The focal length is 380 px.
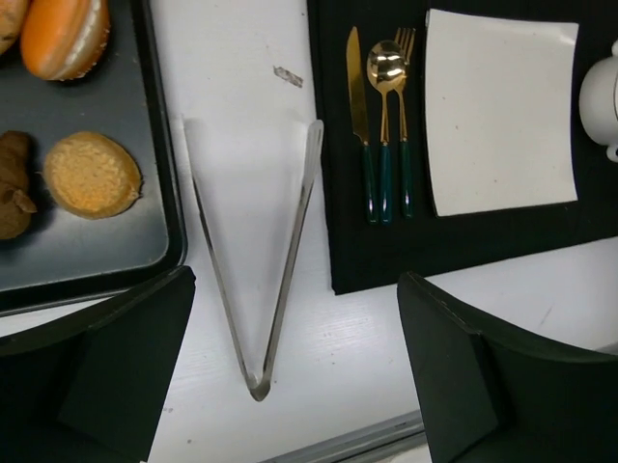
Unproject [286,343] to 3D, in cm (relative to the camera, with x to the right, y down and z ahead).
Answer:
(-2.3, 11.2, 38.8)

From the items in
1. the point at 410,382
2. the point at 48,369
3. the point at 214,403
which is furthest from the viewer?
the point at 410,382

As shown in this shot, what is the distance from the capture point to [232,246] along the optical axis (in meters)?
0.361

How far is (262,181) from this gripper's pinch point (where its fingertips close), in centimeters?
22.8

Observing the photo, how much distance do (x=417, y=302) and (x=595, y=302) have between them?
1.838 ft

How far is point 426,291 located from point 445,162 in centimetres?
32.6

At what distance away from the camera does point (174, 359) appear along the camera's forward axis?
13.3 centimetres

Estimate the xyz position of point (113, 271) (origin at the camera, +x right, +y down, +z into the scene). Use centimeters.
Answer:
(-17.1, 3.2, 32.9)

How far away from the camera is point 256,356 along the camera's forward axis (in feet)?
1.245

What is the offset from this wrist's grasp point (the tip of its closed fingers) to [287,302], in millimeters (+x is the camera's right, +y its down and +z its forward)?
(-16, 51, 234)

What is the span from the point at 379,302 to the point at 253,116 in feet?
0.774

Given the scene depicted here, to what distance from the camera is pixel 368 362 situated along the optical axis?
0.423 m

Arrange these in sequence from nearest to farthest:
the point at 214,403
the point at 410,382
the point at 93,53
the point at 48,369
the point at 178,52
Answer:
1. the point at 48,369
2. the point at 93,53
3. the point at 178,52
4. the point at 214,403
5. the point at 410,382

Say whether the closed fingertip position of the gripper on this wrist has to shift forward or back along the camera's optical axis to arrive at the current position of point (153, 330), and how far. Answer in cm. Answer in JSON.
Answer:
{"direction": "back", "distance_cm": 3.5}

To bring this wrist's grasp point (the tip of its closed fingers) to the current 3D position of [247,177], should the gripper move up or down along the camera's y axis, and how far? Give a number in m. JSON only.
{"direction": "up", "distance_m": 0.071}

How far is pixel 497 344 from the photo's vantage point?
7.5 centimetres

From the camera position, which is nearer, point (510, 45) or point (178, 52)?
point (178, 52)

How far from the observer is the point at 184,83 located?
0.333 m

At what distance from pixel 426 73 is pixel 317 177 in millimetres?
155

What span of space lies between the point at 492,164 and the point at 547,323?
24.2 centimetres

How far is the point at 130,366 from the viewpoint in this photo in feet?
0.331

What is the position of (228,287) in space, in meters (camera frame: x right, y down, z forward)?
(-0.077, 0.051, 0.364)

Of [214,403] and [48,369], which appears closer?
[48,369]

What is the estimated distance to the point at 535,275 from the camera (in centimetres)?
49.1

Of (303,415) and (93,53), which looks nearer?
(93,53)

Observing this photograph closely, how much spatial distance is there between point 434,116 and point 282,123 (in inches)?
6.36

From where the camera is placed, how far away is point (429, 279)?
1.430ft
